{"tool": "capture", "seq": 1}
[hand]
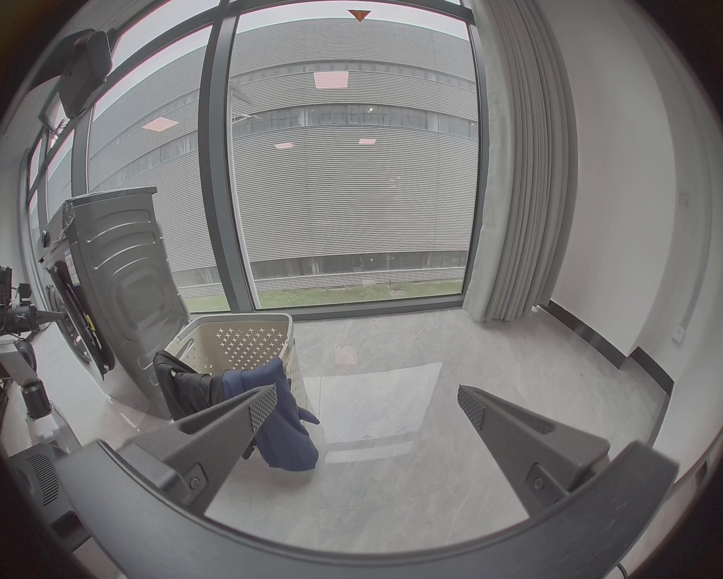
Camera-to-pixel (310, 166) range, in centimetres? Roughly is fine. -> Around 88 cm.
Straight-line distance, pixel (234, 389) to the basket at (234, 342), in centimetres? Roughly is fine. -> Best guess: 33 cm.
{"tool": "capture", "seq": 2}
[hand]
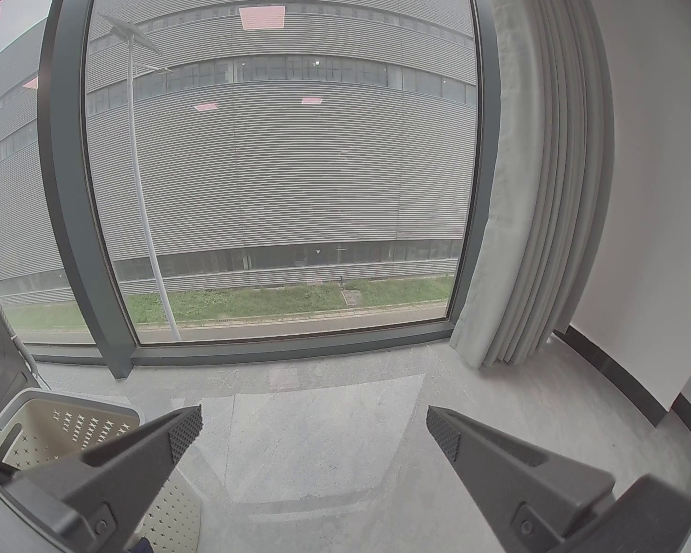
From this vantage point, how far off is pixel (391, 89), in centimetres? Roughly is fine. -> Close to 71 cm.
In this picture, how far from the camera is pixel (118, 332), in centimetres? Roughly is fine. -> 66 cm, roughly.
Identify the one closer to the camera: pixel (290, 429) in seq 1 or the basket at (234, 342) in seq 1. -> It's pixel (290, 429) in seq 1.
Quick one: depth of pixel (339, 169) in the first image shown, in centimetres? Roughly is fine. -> 91 cm or so.
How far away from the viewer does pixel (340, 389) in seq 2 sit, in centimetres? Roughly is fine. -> Roughly 78 cm.
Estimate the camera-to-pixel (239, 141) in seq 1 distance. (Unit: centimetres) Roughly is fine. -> Estimated at 76 cm.
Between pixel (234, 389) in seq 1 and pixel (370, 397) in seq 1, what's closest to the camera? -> Pixel (234, 389) in seq 1 sits closer.
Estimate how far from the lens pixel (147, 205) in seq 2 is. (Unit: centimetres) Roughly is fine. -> It's 62 cm away.
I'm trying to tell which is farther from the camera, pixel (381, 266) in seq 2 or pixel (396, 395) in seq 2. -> Pixel (381, 266) in seq 2.
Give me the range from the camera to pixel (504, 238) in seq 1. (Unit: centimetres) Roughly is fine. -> Depth: 83 cm.
